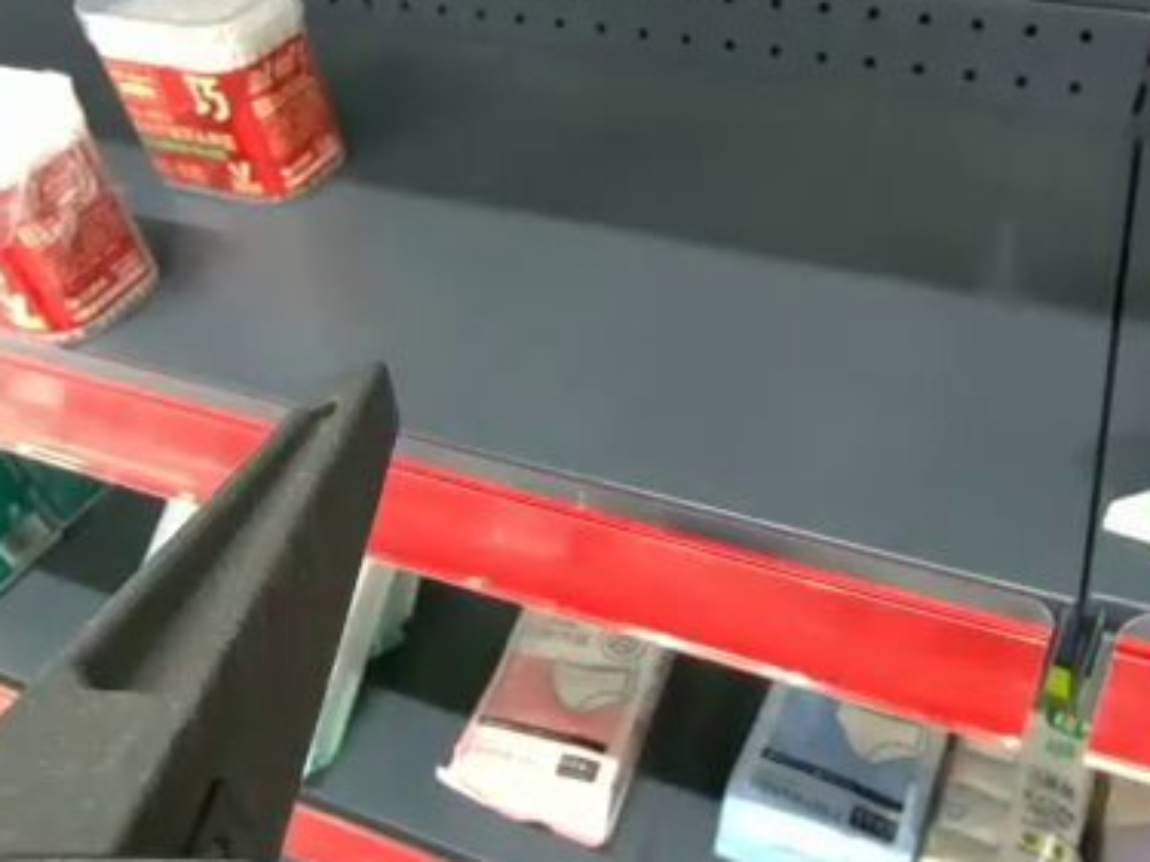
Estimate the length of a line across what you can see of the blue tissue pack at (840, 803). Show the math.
True size ≈ 11.8 cm
Opposite edges: (738, 769), (921, 830)
Size in the image = sqrt((921 - 738)^2 + (830 - 769)^2) = 193 px
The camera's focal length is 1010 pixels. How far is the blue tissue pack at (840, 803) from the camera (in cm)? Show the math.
Distance = focal length * true size / size in the image = 1010 * 11.8 / 193 = 61.8 cm
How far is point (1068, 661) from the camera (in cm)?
27.9
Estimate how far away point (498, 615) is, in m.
0.77
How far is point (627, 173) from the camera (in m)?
0.46
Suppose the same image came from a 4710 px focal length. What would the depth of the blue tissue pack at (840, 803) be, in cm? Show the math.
Distance = focal length * true size / size in the image = 4710 * 11.8 / 193 = 288.0 cm
